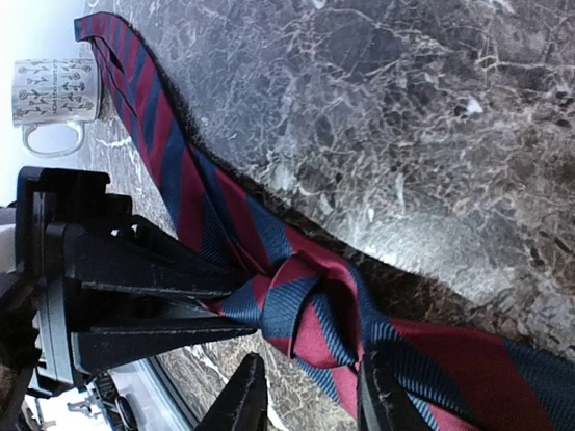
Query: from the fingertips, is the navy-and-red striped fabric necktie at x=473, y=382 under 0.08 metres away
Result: Yes
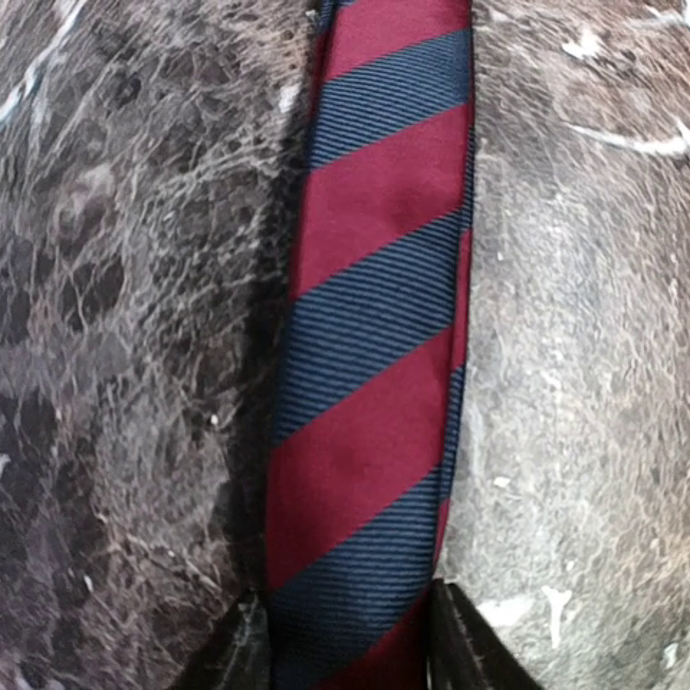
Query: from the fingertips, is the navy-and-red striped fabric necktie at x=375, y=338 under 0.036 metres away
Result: No
